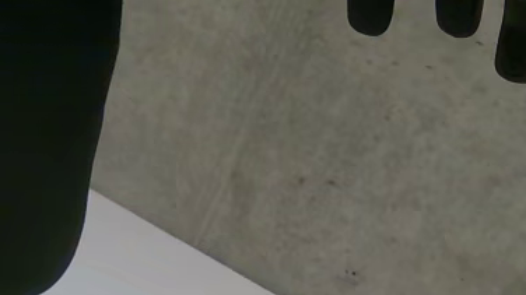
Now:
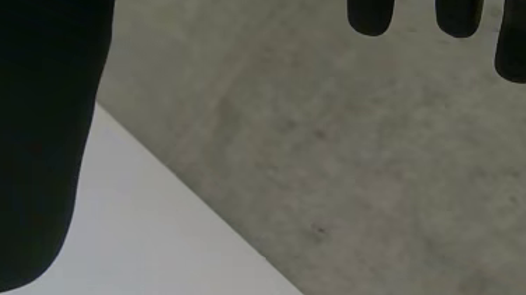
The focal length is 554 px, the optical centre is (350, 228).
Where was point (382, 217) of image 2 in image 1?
[410, 246]
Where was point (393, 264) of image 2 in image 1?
[432, 289]
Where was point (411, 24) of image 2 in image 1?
[397, 58]
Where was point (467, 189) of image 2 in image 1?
[485, 199]
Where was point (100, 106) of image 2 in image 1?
[121, 207]
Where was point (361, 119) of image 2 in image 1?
[366, 158]
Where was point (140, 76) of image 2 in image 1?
[151, 169]
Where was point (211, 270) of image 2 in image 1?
out of view
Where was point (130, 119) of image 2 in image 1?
[151, 212]
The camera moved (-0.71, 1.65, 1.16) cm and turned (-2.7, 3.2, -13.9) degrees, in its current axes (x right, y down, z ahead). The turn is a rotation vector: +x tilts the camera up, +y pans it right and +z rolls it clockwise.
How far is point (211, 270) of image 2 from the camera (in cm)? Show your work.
Same point in image 1: out of view, so can't triangulate
Depth ≈ 59.2 cm
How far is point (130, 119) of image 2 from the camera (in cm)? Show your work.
Same point in image 1: (151, 212)
Lens distortion: small
With the camera's turn undone = (151, 212) rotated by (2.7, -3.2, 13.9) degrees = (128, 133)
Shift in y = 133 − 119 = 14 px
Pixels from centre = 133 − 228 = -95 px
Depth = (focal length × move down − pixels from centre × move ahead) ÷ shift = (554 × 1.65 − (-95) × 1.16) ÷ 14 = (914.1 − (-110.2)) ÷ 14 = 1024.3 ÷ 14 = 73.2 cm
